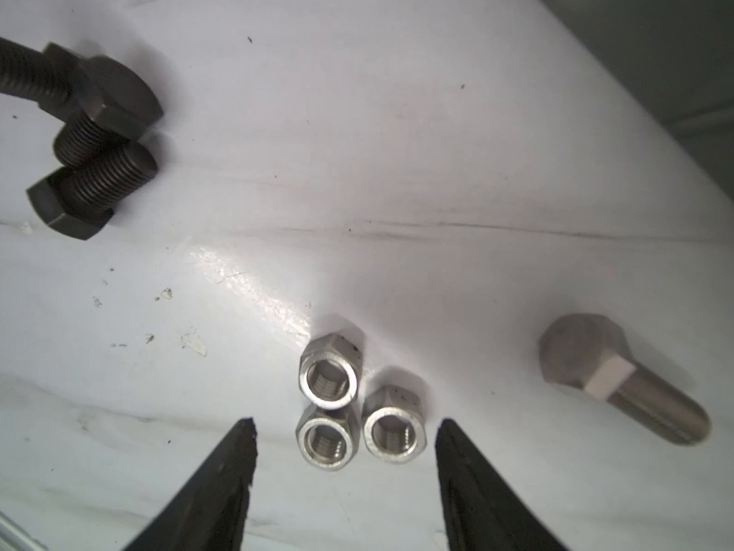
Q: Estimate, in the real 3D scene, the distance from the silver hex-head bolt at <619, 377> to pixel <520, 86>.
A: 0.088 m.
Q: Looking at this photo, what's the depth of the silver hex-head bolt at <619, 377>?
A: 0.096 m.
Q: Camera-to-pixel <641, 467> range?
A: 0.126 m.
Q: depth from camera for pixel <243, 380>
A: 0.136 m.
Q: Any idea how far pixel <677, 213> is from pixel <179, 408>?
A: 0.208 m.
Q: Which object lies further away from the lens, pixel <520, 86> or pixel <179, 408>?
A: Pixel <179, 408>.
